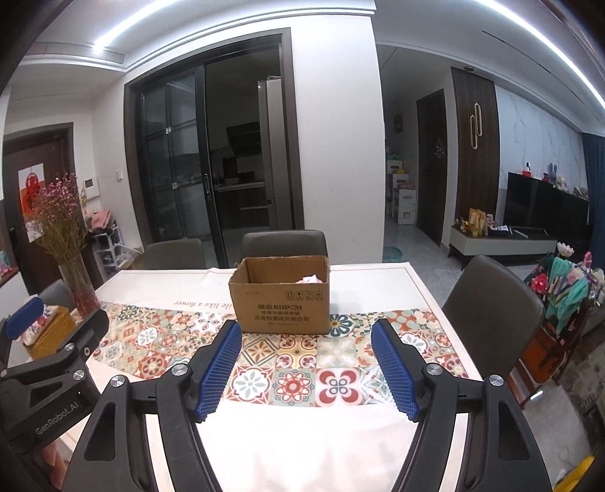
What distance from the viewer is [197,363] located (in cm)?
8.0

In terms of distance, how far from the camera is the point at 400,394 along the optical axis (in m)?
0.075

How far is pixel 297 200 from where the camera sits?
63.01 inches

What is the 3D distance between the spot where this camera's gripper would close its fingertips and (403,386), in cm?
6.7

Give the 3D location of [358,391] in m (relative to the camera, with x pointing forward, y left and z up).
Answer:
(0.395, -0.102, -0.255)

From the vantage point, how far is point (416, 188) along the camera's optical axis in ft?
10.981

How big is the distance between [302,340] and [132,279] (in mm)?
895

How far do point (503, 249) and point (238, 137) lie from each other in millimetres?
4037

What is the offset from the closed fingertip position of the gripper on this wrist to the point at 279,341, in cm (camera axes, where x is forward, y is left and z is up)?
(41.2, 6.7, -16.1)

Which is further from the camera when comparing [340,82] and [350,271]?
[340,82]

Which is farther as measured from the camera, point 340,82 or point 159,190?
point 159,190

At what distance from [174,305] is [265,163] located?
1.400 meters

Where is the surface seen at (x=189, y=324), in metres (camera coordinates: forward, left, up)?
(0.606, 0.343, -0.187)

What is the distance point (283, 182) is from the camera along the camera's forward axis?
1.693 metres

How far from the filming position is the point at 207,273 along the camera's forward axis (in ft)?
2.956

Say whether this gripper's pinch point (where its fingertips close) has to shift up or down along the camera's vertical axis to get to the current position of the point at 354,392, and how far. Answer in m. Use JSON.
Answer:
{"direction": "down", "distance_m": 0.219}

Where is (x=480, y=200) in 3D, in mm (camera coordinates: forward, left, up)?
(2118, -2045, 714)

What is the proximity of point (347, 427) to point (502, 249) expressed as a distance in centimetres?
274.1

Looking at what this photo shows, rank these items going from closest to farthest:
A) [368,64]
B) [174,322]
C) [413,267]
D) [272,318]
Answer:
[272,318]
[174,322]
[368,64]
[413,267]

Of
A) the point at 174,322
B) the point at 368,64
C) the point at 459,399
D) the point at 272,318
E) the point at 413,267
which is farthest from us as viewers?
the point at 413,267

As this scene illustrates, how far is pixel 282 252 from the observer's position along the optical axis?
961mm

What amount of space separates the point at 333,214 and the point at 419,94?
273.1 centimetres

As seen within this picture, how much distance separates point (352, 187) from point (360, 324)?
3.870ft

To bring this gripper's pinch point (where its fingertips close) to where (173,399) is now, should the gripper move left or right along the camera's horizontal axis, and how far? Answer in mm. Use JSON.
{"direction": "left", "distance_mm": 46}

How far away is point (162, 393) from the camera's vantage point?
6.0 centimetres

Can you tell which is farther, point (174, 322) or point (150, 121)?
point (150, 121)

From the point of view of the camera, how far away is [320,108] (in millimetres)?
1307
